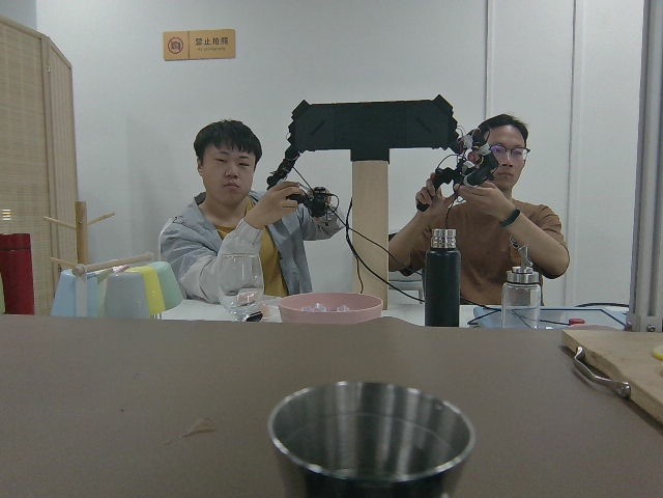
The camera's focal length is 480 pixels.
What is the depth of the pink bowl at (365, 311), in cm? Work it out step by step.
Real span ≈ 18.0 cm
Edge pixels: (279, 308), (381, 308)
Apparent span = 381 − 279 = 102 px
Depth = focal length × real span ÷ apparent span = 480 × 18.0 ÷ 102 = 84.7 cm
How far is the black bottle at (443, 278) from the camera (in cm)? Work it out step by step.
Real span ≈ 7.0 cm
Edge pixels: (424, 278), (459, 278)
Apparent span = 459 − 424 = 35 px
Depth = focal length × real span ÷ apparent span = 480 × 7.0 ÷ 35 = 96.0 cm
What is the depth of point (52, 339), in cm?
61.4
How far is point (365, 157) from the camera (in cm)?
125.2
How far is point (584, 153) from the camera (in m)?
2.430
